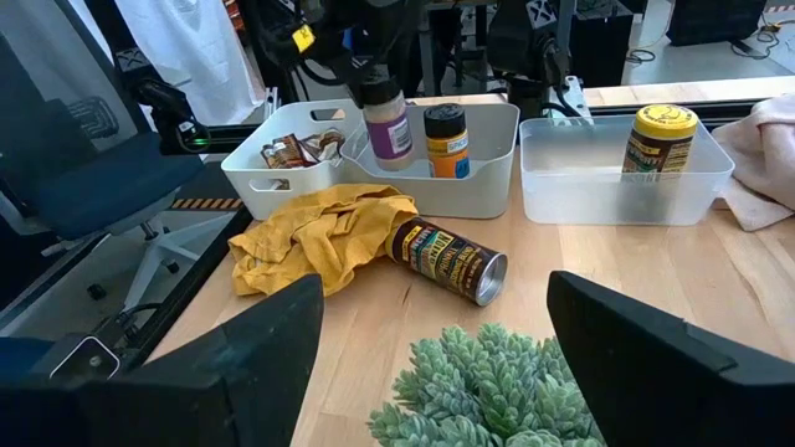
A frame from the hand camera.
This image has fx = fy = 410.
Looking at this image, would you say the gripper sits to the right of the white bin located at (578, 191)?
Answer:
no
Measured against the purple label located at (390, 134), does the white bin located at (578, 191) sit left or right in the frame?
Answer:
right
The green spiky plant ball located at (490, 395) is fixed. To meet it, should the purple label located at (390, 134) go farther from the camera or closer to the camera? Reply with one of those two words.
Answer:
closer
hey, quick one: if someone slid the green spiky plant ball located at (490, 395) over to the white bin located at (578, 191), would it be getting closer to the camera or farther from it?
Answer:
farther
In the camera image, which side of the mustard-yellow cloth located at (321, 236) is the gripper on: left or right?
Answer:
right
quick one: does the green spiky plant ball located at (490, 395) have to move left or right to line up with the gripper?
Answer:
left
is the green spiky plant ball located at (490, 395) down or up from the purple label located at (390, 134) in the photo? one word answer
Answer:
down
